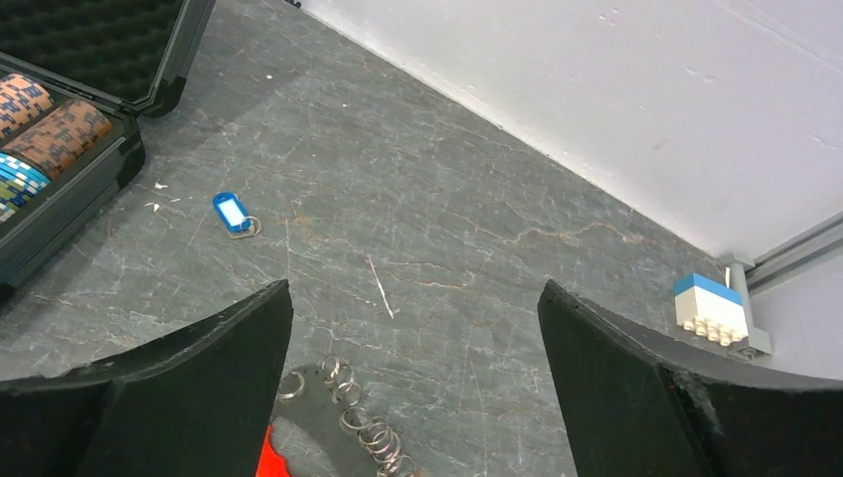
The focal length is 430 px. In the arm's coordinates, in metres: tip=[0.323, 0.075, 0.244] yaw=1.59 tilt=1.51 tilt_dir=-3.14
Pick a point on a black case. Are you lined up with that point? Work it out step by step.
Black case: at (106, 50)
Going straight down, the gripper lands at: (331, 429)
Error right in the picture ≈ -0.251 m
Error up in the picture ≈ 0.298 m
Picture right, in the arm's axes = (cos(yaw), sin(yaw)) = (cos(1.59), sin(1.59)) = (-0.019, 1.000)
Picture up, in the arm's axes = (-sin(yaw), cos(yaw)) = (-1.000, -0.019)
Move = error right * picture right + error up * picture up = -0.251 * (-0.019, 1.000) + 0.298 * (-1.000, -0.019) = (-0.293, -0.257) m
Goal = tip + move = (0.323, 0.075) + (-0.293, -0.257) = (0.030, -0.182) m
Distance to move = sqrt((-0.293)^2 + (-0.257)^2) = 0.390 m
Lined up (within 0.02 m)? 0.390 >= 0.02, so no
